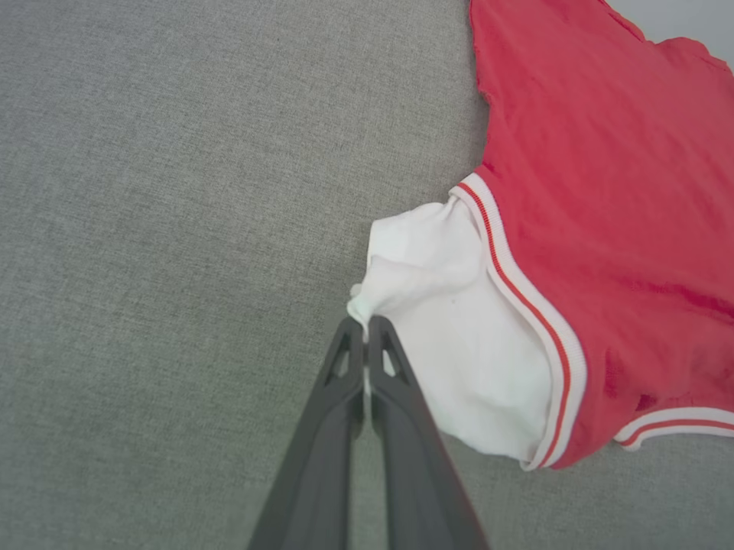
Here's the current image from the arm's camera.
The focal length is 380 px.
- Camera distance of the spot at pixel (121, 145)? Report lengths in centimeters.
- approximately 17.7cm
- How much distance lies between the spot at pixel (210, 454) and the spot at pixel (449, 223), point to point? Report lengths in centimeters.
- approximately 14.3cm
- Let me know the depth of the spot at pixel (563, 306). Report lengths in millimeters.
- approximately 161mm
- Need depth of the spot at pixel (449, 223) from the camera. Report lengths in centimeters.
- approximately 16.9cm
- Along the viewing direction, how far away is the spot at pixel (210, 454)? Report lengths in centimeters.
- approximately 15.4cm
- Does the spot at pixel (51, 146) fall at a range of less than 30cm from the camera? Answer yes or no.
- yes
